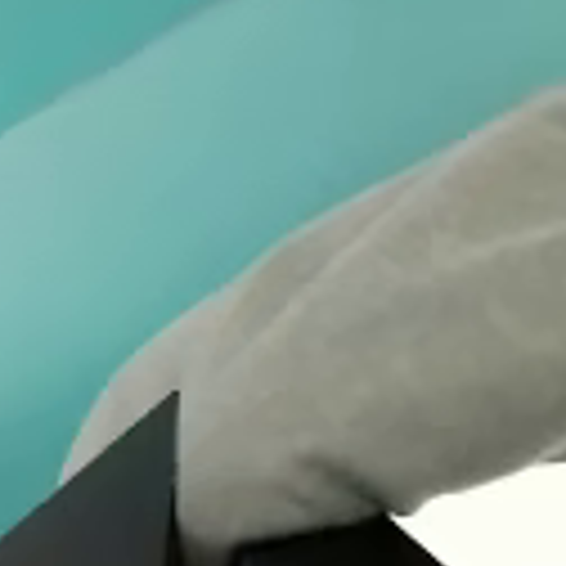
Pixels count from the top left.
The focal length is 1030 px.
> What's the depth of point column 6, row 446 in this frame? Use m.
Maybe 0.532 m.
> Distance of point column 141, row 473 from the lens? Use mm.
It's about 132 mm away.
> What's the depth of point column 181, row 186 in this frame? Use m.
Approximately 0.532 m.
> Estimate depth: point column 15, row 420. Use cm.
Roughly 53.6 cm.
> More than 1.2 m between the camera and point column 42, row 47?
No
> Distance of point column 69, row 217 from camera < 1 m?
Yes
